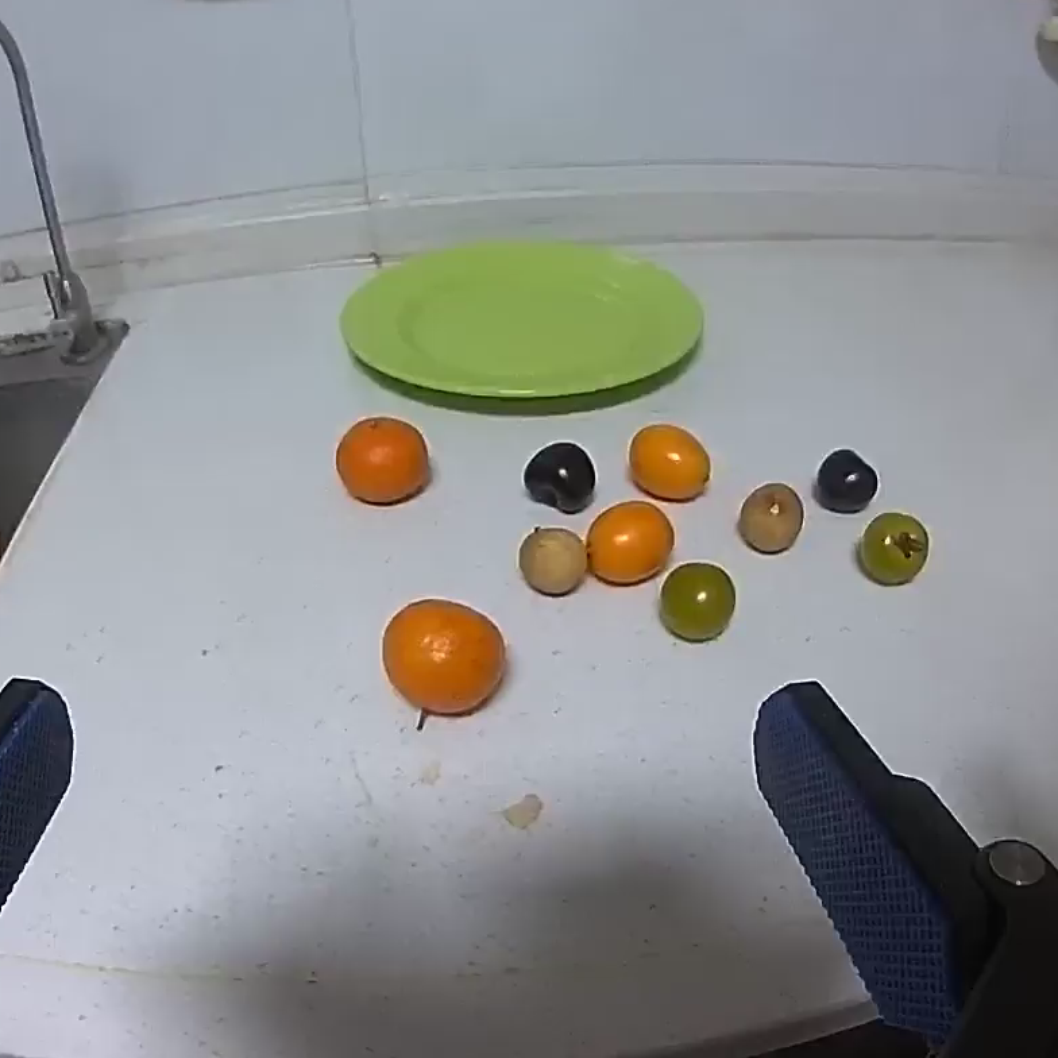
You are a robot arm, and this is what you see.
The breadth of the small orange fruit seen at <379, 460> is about 4.0 cm.
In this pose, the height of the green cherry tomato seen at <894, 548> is 2.4 cm.
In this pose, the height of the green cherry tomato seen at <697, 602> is 2.3 cm.
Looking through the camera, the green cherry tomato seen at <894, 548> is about 28.6 cm away.
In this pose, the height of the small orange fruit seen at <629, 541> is 2.6 cm.
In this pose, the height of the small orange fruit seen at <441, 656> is 3.5 cm.
